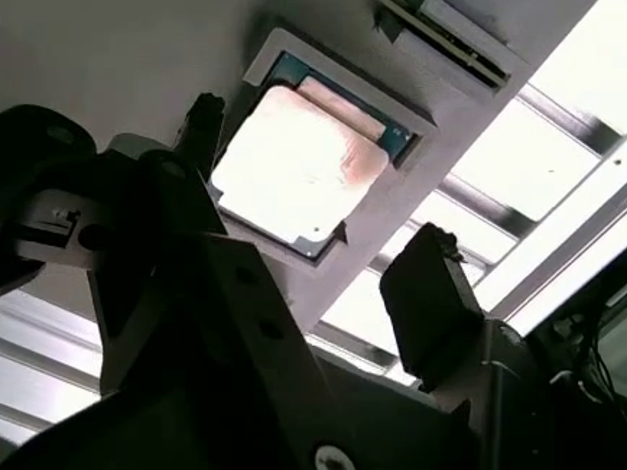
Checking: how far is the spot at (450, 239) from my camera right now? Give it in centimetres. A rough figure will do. about 15 cm
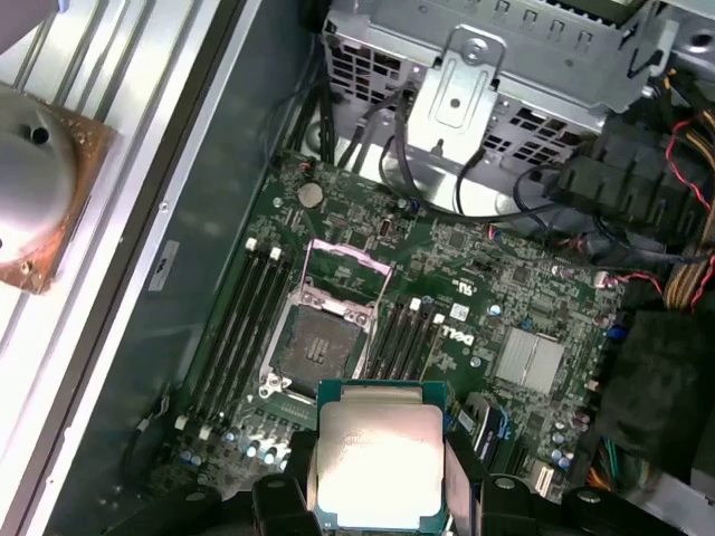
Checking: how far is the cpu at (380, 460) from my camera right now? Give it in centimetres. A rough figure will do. about 15 cm
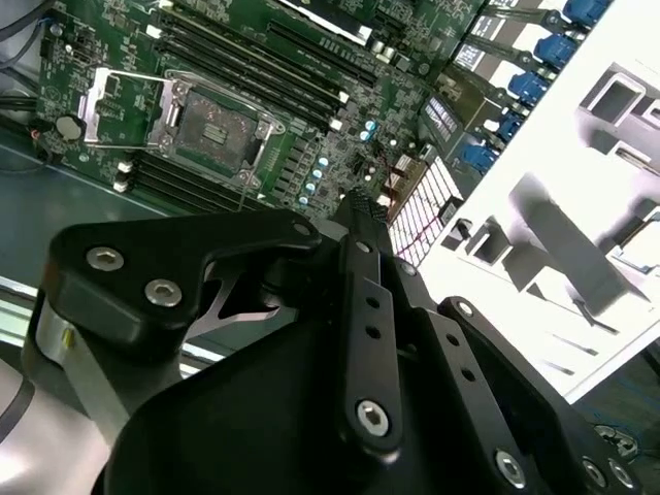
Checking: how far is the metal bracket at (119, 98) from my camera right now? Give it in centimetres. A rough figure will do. about 33 cm
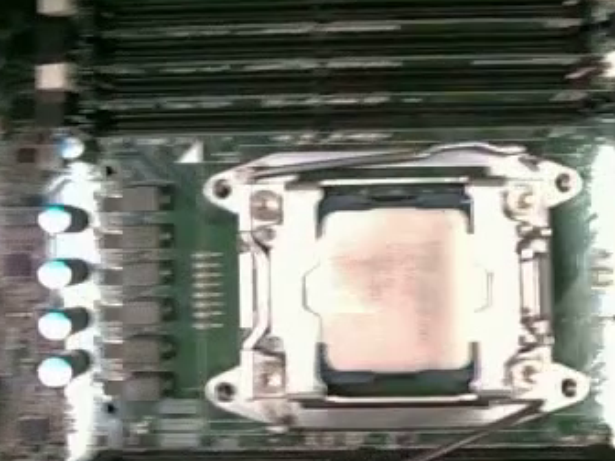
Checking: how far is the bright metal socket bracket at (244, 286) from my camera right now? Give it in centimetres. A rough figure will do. about 20 cm
